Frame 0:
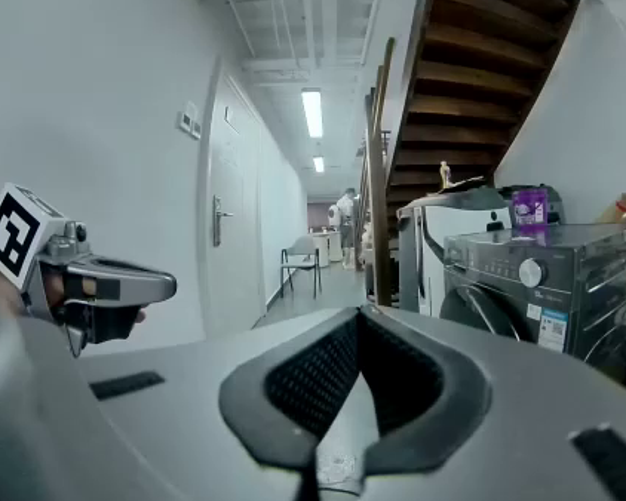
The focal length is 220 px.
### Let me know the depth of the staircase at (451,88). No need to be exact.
around 1.2 metres

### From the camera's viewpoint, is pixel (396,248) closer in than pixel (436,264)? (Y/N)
N

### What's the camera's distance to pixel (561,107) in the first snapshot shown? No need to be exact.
around 0.8 metres

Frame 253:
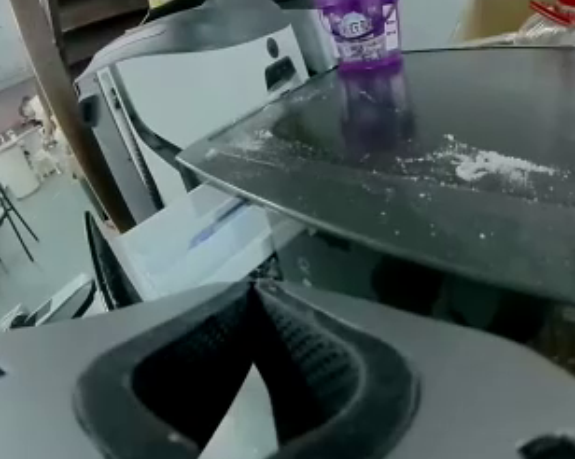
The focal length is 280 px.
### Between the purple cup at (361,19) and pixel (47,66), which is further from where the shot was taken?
pixel (47,66)

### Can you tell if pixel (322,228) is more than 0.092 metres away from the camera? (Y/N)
Y

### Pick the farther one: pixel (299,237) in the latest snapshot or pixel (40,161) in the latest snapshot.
pixel (40,161) in the latest snapshot

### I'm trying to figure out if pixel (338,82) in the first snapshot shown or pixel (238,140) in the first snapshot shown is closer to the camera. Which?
pixel (238,140) in the first snapshot shown

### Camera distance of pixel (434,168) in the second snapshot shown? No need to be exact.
around 0.2 metres

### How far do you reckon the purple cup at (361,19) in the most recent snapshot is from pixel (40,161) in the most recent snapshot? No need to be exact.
around 4.7 metres

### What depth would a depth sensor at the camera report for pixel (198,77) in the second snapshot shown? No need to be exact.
around 0.5 metres

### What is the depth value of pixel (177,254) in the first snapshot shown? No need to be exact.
around 1.1 metres

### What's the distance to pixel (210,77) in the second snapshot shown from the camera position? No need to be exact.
around 0.5 metres

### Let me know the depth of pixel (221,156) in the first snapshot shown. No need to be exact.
around 1.5 metres

